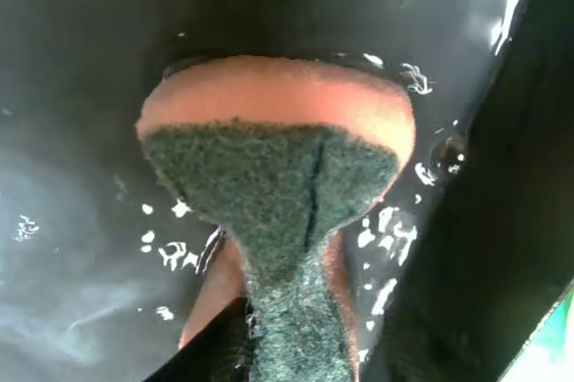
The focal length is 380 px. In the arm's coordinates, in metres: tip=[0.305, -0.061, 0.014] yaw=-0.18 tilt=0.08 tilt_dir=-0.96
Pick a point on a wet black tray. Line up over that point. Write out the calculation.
Wet black tray: pixel (40, 111)
Where the gripper would land: (316, 317)
Offset right in the picture ≈ -0.062 m
Offset up in the picture ≈ 0.048 m
Picture right, in the arm's axes = (cos(yaw), sin(yaw)) = (cos(-0.18), sin(-0.18)) = (0.984, -0.179)
Picture up, in the arm's axes = (-sin(yaw), cos(yaw)) = (0.179, 0.984)
Move = offset right × picture right + offset up × picture up = -0.062 × (0.984, -0.179) + 0.048 × (0.179, 0.984) = (-0.052, 0.058) m
New position = tip + move = (0.305, -0.061) + (-0.052, 0.058) = (0.253, -0.003) m
Distance to move = √((-0.052)² + 0.058²) = 0.078 m
Lined up before moving (within 0.02 m)? 0.078 ≥ 0.02, so no
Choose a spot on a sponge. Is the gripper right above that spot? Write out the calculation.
Sponge: pixel (278, 158)
Where the gripper would land: (316, 317)
Offset right in the picture ≈ -0.007 m
Offset up in the picture ≈ 0.048 m
Picture right, in the arm's axes = (cos(yaw), sin(yaw)) = (cos(-0.18), sin(-0.18)) = (0.984, -0.179)
Picture up, in the arm's axes = (-sin(yaw), cos(yaw)) = (0.179, 0.984)
Move = offset right × picture right + offset up × picture up = -0.007 × (0.984, -0.179) + 0.048 × (0.179, 0.984) = (0.002, 0.048) m
New position = tip + move = (0.305, -0.061) + (0.002, 0.048) = (0.307, -0.013) m
Distance to move = √(0.002² + 0.048²) = 0.048 m
Lined up (within 0.02 m)? 0.048 ≥ 0.02, so no
